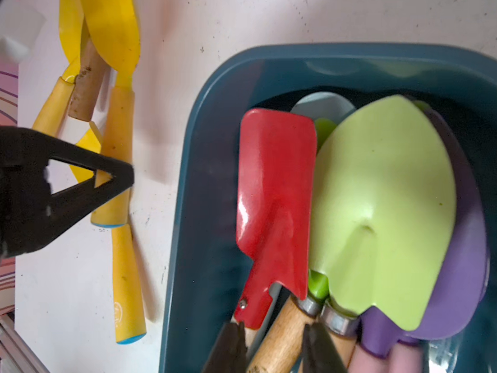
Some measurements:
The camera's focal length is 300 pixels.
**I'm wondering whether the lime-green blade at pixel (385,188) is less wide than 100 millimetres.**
yes

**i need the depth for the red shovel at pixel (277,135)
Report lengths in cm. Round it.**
16 centimetres

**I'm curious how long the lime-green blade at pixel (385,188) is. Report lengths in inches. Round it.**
4 inches

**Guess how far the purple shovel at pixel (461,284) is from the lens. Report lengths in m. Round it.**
0.13 metres

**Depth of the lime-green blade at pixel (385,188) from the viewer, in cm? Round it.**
14 centimetres

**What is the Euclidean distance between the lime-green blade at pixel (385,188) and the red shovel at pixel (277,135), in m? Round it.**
0.06 metres

